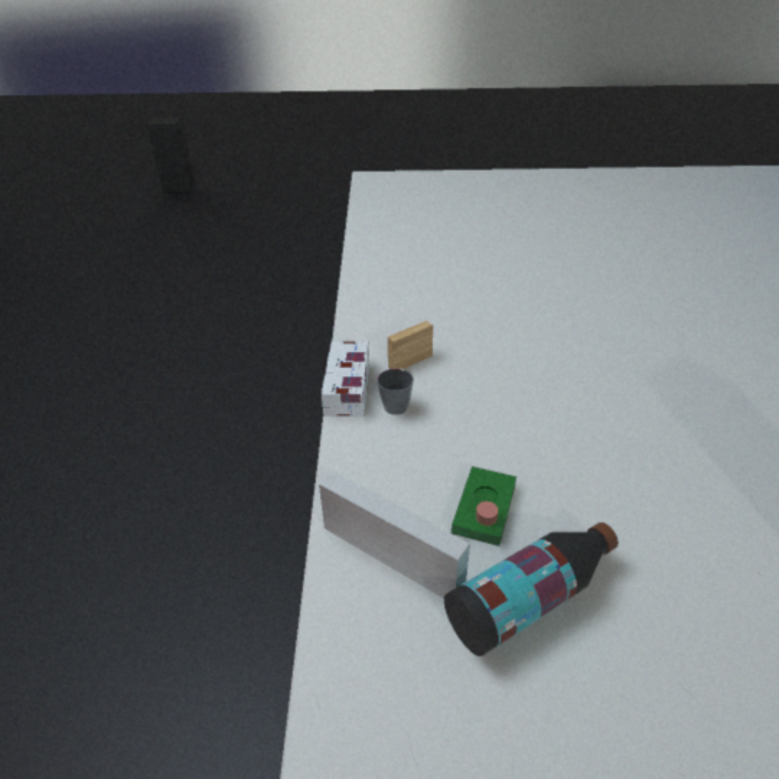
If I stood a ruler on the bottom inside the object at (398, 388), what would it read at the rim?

approximately 0.04 metres

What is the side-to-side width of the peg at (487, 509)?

approximately 0.02 metres

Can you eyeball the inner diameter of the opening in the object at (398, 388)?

approximately 0.05 metres

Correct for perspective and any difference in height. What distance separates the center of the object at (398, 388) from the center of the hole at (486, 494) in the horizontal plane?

approximately 0.20 metres

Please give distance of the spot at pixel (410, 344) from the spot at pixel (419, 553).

approximately 0.37 metres

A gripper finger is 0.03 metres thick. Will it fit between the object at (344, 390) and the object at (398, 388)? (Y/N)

N

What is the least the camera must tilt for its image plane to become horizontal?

approximately 51°

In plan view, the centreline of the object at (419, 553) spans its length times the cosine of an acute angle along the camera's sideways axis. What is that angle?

approximately 35°

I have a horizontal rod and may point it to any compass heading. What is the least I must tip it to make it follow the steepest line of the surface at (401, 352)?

approximately 90°

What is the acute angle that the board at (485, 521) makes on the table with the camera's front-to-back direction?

approximately 20°

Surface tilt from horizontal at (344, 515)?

approximately 90°

